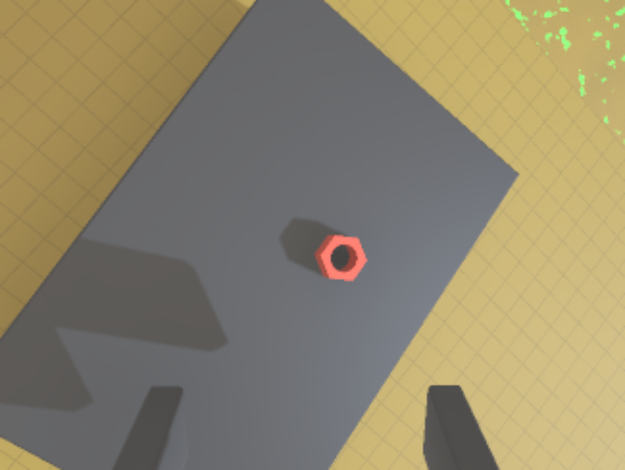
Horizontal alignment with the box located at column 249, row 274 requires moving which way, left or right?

Left!

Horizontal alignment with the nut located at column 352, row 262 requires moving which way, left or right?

Right!

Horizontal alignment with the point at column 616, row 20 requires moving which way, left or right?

Right!

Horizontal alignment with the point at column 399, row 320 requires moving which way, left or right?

Right!

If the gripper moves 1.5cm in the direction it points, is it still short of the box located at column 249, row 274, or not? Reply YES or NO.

YES

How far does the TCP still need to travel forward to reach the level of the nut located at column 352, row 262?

About 4cm along the axis.

